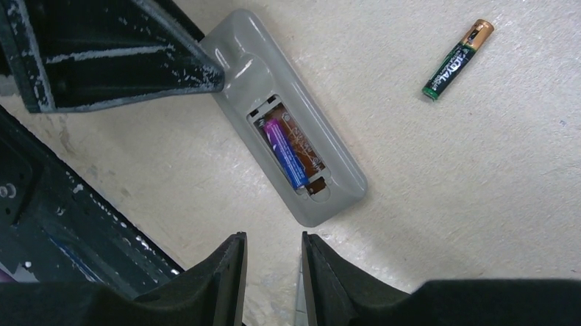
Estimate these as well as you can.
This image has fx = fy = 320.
Operator: Quick check: fingertips to the purple battery at 273,130, along the approach axis, how far?
Robot: Approximately 6.4 centimeters.
